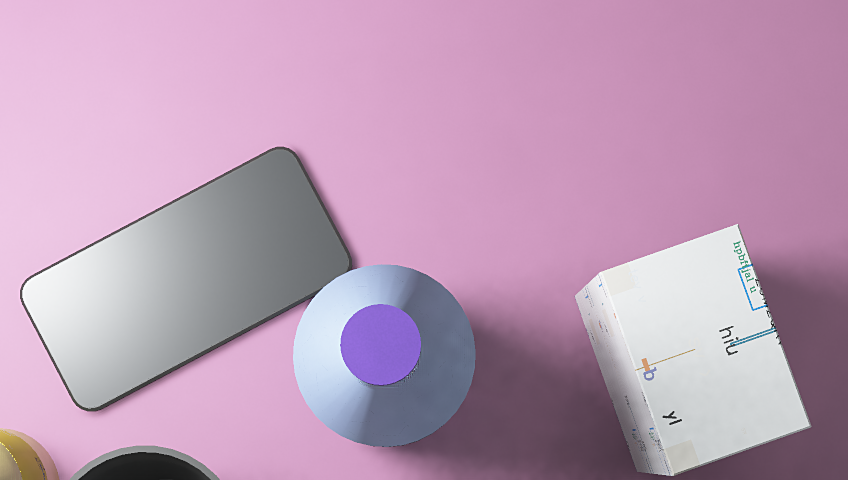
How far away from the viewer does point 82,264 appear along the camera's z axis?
4.060 feet

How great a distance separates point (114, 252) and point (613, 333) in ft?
0.885

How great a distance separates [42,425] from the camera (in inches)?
48.80

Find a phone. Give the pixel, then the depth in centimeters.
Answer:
[185, 279], 123.7 centimeters

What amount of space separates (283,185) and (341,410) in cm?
23.1

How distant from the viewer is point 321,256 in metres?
1.238

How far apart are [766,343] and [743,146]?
205mm

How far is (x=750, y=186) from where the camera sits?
1250 millimetres

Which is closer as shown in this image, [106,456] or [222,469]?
[106,456]

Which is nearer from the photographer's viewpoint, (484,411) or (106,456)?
(106,456)

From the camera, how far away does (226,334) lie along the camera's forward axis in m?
1.235

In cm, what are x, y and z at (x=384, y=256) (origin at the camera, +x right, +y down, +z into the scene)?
(-1.9, 0.8, 124.7)

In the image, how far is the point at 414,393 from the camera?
1016 millimetres

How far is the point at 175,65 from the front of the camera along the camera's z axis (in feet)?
4.114

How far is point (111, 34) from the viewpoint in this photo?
4.118 feet

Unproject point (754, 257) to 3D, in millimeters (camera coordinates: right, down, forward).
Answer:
(162, 9, 1247)

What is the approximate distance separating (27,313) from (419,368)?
0.300m
